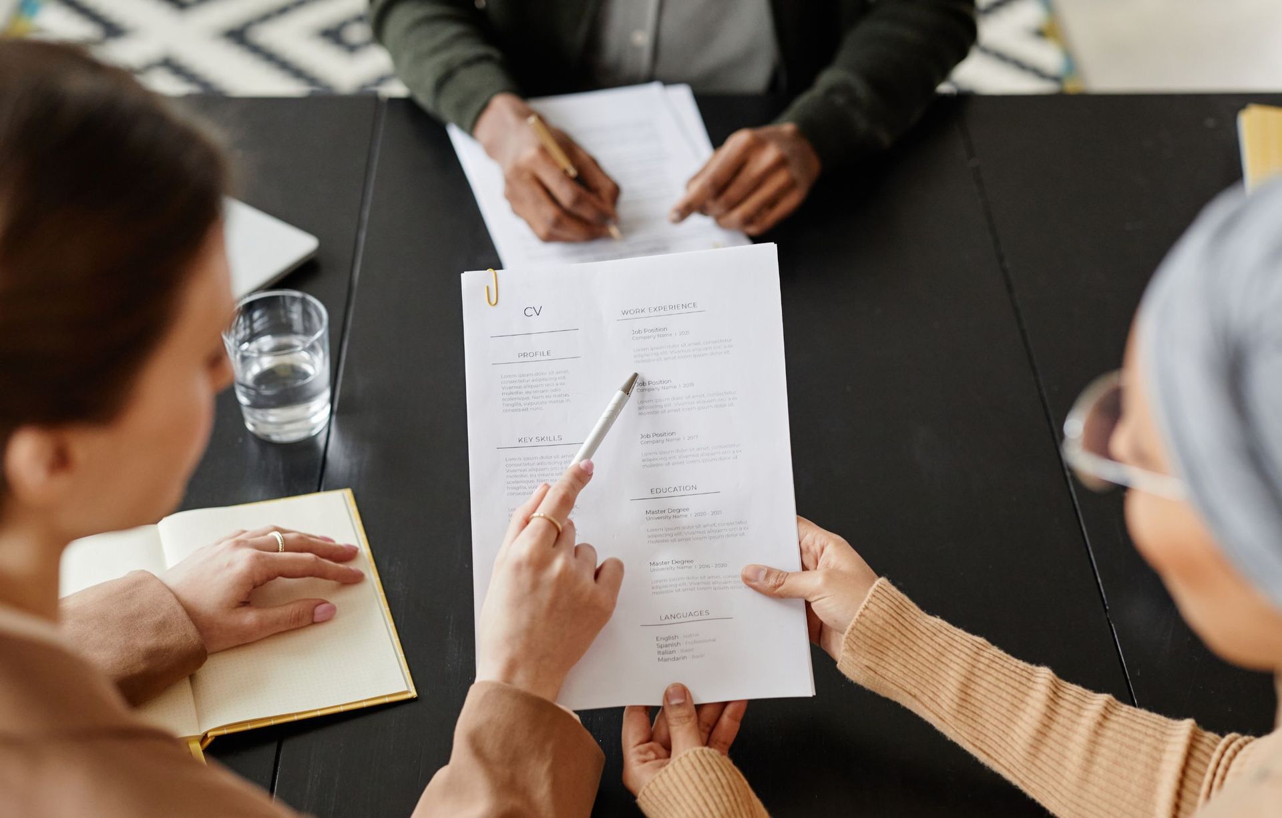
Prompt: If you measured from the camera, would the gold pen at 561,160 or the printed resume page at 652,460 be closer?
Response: the printed resume page

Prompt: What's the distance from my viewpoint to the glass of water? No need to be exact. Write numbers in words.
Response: one thousand one hundred eighty-eight millimetres

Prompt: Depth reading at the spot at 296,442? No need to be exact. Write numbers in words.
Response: one thousand one hundred fifty-five millimetres

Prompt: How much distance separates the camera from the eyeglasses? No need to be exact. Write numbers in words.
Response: eight hundred six millimetres

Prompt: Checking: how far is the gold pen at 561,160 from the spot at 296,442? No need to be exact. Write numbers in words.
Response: three hundred thirty-two millimetres

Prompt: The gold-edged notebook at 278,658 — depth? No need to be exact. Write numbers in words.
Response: one thousand twenty-one millimetres

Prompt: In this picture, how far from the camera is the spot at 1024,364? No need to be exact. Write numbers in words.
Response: one thousand two hundred twenty-three millimetres

